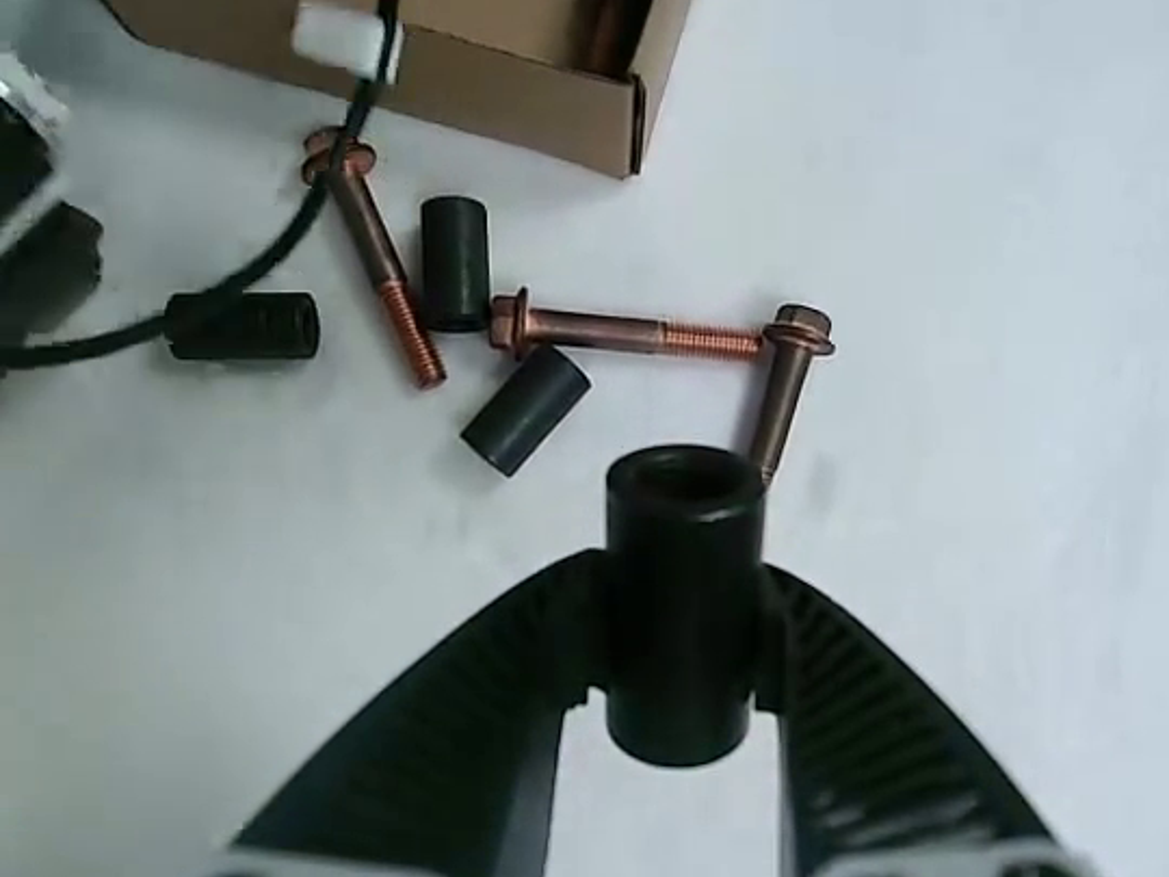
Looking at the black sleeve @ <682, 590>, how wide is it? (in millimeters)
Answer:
20 millimeters
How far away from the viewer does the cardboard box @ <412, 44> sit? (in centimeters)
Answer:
23.6 centimeters
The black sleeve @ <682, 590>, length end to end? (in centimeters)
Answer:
4.2 centimeters
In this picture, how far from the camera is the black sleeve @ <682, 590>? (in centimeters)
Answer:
11.8 centimeters
